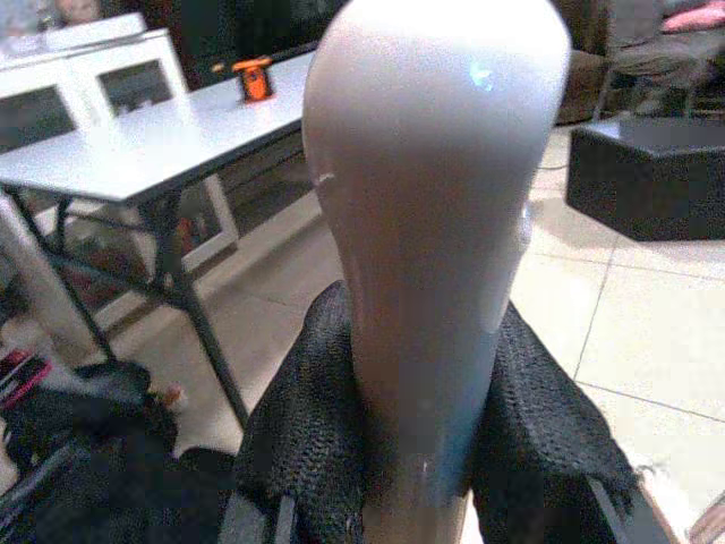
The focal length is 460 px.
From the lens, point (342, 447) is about 2 inches away.
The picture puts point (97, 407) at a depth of 34 inches.
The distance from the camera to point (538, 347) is 3 inches.
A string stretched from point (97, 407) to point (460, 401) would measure 39 inches.
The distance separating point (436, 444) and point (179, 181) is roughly 26 inches.
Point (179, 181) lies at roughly 25 inches from the camera.
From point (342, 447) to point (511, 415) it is 1 inch.
